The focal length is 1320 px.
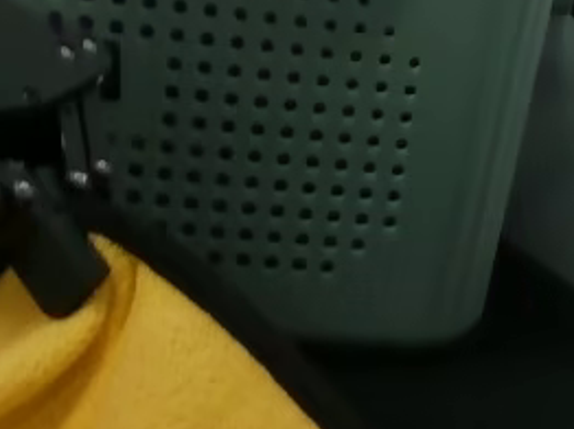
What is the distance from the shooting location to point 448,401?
19.67 inches

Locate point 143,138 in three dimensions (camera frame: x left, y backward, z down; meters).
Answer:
(0.050, -0.468, -0.027)

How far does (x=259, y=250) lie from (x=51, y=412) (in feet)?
0.575

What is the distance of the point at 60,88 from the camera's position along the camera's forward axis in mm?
320

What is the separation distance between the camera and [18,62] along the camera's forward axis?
1.049 ft

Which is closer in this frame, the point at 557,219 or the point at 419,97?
the point at 419,97

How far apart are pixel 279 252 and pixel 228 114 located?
5.7 centimetres

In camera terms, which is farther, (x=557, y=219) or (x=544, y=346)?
(x=557, y=219)

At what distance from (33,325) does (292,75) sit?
0.170m

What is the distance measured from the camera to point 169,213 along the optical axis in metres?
0.478

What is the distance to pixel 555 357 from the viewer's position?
0.545 m

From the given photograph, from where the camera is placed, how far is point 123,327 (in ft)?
1.056

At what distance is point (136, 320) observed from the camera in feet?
1.052

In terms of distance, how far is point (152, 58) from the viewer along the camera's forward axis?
1.490ft

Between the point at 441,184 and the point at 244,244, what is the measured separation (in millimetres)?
75

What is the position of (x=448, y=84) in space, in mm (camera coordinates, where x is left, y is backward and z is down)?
(-57, -464, -46)

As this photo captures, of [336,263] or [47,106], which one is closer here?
[47,106]

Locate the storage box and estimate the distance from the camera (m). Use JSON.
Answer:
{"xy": [288, 119], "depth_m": 0.463}
